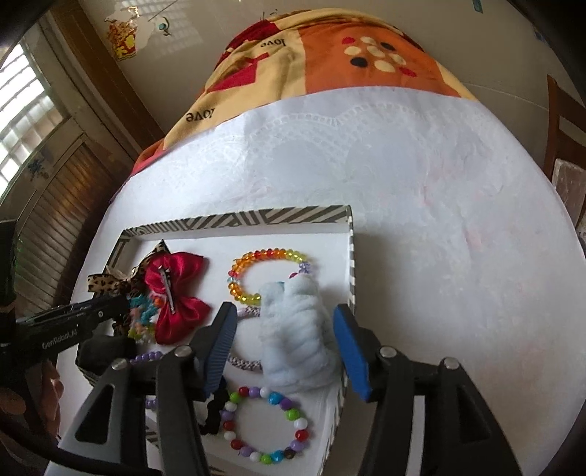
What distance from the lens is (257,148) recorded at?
0.24 metres

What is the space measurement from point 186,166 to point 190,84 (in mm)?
419

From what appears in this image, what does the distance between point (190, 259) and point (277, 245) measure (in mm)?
95

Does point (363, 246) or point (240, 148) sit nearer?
point (363, 246)

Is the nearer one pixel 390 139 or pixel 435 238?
pixel 435 238

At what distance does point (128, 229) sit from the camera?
10.97 inches

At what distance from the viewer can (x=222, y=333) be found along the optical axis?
0.307 ft

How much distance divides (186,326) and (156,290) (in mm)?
69

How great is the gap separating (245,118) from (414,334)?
302mm

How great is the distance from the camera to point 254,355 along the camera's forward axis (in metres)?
0.17

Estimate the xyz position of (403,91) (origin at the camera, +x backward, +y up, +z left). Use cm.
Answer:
(-19.6, 19.8, -14.9)

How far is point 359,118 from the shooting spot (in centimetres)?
20.9

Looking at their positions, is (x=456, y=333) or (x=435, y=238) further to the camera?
(x=435, y=238)

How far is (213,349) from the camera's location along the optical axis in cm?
8.0

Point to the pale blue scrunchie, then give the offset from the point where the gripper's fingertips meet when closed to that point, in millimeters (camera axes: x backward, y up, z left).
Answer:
(297,337), offset (11, -12, -7)

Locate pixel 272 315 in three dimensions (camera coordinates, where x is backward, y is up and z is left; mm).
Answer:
(-146, -44, 7)

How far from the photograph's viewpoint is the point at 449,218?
167mm

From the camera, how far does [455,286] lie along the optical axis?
14.0 cm
